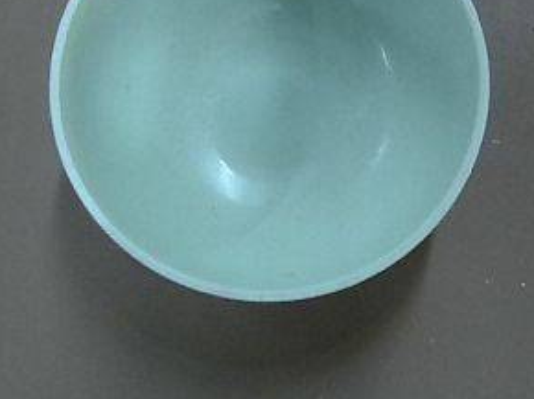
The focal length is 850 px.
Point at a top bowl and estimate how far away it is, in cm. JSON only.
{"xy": [267, 76], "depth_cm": 31.5}
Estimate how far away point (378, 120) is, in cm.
30.9
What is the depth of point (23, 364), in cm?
29.7
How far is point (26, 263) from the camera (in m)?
0.304
